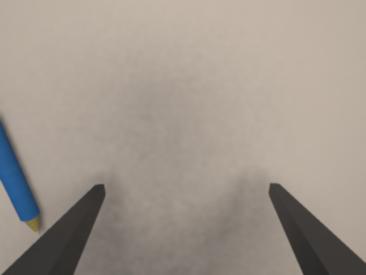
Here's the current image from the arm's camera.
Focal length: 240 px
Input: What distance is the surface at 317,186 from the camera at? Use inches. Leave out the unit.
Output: 5.6
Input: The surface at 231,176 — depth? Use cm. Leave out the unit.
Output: 13.9
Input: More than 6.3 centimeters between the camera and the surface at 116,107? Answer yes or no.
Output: yes
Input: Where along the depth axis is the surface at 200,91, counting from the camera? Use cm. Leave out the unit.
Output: 11.8
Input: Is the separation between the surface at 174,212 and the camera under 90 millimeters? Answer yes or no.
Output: no
